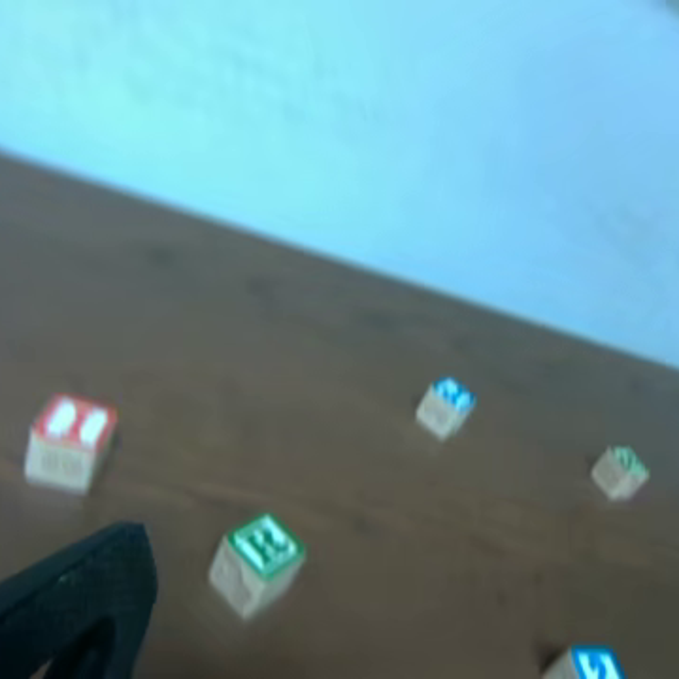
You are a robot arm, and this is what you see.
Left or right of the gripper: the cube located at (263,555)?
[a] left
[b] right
a
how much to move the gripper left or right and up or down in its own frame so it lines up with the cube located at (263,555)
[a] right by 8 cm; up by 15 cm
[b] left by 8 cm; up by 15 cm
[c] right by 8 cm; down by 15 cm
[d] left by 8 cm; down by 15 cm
d
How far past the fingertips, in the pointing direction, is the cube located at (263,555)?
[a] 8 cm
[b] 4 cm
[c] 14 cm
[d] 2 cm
c
